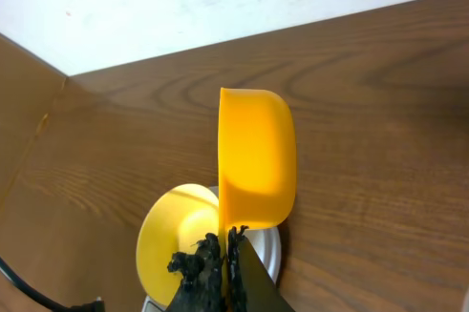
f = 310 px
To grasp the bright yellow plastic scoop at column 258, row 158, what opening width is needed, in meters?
0.026 m, roughly.

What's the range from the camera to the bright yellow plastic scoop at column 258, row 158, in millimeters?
100 mm or so.

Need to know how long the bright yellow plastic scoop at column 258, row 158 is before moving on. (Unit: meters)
Roughly 0.049 m at its longest.

